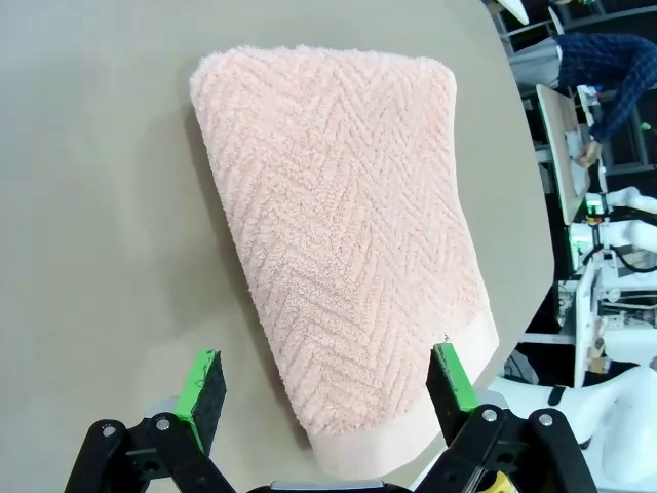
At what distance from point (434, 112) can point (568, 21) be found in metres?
4.534

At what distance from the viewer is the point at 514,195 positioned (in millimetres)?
539

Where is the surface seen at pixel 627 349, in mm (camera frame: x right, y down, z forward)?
(3154, 1026, 2902)

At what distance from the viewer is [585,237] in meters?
1.365

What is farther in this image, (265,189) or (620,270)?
(620,270)

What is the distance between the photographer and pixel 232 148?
0.164 metres

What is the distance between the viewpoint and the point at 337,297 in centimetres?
18.7

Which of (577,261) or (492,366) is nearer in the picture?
(492,366)

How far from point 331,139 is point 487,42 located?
56.5cm

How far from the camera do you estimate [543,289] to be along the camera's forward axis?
622mm

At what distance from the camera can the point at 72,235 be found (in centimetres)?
14.8

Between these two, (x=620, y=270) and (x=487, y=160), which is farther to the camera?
(x=620, y=270)

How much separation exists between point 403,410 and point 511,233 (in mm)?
399

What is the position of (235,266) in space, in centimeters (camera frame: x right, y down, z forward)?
(-5.3, 0.8, 20.8)

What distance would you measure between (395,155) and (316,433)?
6.67 inches

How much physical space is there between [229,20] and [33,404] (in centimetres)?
25.5

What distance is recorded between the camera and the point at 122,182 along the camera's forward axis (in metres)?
0.166

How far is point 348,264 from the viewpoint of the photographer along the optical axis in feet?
0.629

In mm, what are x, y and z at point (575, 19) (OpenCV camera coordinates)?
(2762, -2597, 2882)

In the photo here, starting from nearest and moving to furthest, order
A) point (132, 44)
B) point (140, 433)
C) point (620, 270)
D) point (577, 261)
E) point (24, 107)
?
point (140, 433) → point (24, 107) → point (132, 44) → point (577, 261) → point (620, 270)

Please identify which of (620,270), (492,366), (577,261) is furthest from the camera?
(620,270)

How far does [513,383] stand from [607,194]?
6.324ft

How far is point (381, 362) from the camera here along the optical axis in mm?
201
